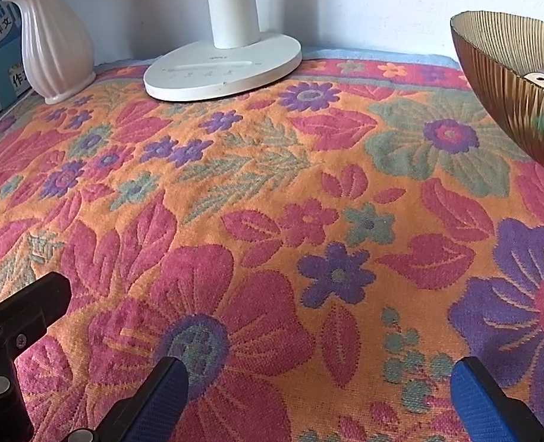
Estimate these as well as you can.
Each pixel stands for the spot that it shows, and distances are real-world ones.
distance from pixel x=449, y=425 to pixel x=129, y=303 is roughly 13.9 cm
The estimated depth of pixel x=289, y=82 from the camera is 30.2 cm.
Between pixel x=241, y=438 and pixel x=488, y=404, the nearer to the camera turns out to be pixel x=488, y=404.
From the viewpoint of this photo, pixel x=449, y=425 is 9.9 cm away.
A straight line from pixel x=228, y=232 to pixel x=66, y=441 would be 12.5 cm long.
The distance from pixel x=488, y=404 to pixel x=241, y=438 is 7.9 cm.
Of pixel x=228, y=232 and pixel x=66, y=441, the shallower in depth is pixel x=66, y=441.
The distance from the camera to pixel x=129, y=303 is 15.3 cm.
